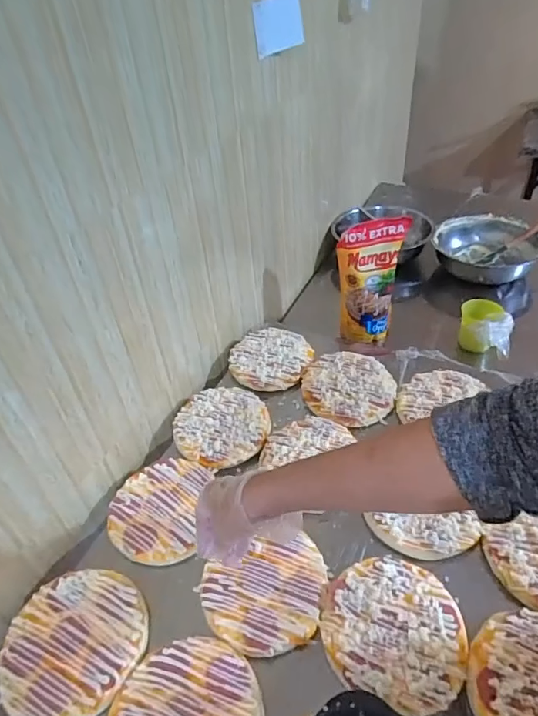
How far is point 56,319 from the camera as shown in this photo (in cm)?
51.3

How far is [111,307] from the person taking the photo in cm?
58.8

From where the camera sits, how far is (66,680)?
484 mm

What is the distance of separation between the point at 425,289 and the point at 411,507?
0.864 metres

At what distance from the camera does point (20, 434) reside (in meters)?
0.511

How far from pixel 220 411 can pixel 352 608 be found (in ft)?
1.127

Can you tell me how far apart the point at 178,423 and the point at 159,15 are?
0.526 metres

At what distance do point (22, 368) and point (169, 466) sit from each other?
259mm

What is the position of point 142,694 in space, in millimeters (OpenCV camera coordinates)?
(-128, 341, 473)

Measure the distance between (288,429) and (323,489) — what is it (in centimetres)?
27.6

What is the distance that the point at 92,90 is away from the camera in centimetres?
48.0

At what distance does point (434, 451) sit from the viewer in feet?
1.237

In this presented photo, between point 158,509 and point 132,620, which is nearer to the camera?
point 132,620

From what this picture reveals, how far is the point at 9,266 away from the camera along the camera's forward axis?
0.447m

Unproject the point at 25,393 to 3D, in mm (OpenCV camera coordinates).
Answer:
(-262, 38, 501)

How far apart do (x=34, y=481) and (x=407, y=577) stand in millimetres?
447

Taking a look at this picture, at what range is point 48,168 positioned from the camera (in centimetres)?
45.7

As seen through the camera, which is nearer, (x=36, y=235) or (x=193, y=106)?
(x=36, y=235)

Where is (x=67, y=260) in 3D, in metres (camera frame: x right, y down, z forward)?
(-0.219, -0.106, 0.508)

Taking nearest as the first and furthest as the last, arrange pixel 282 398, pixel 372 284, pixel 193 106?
pixel 193 106 → pixel 282 398 → pixel 372 284

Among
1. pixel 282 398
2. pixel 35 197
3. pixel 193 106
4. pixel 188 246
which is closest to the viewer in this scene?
pixel 35 197

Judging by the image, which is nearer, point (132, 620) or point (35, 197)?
point (35, 197)

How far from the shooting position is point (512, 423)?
34.1 centimetres
